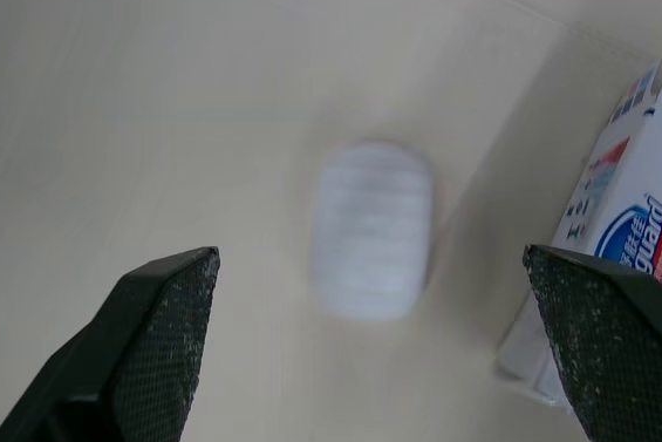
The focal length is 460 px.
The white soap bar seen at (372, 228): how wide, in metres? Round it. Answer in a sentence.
The span of the white soap bar seen at (372, 228) from edge to edge is 0.04 m.
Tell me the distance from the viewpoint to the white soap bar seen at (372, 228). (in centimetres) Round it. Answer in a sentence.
The z-distance from the camera to the white soap bar seen at (372, 228) is 15 cm.
